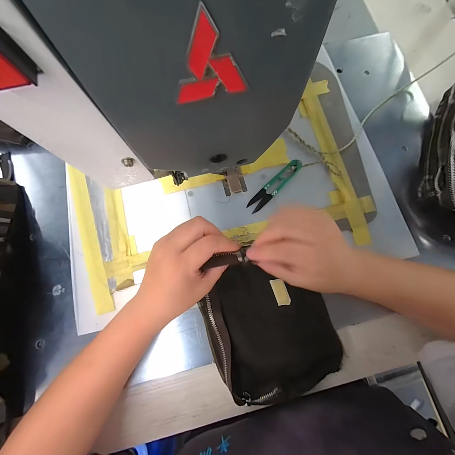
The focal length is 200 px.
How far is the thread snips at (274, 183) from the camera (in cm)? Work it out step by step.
Edge pixels: (301, 162), (252, 211)
Real size ≈ 10.4 cm
Size in the image = √((301 - 252)² + (211 - 162)²) = 69 px
Distance from the camera = focal length · real size / size in the image = 200 · 10.4 / 69 = 30.1 cm
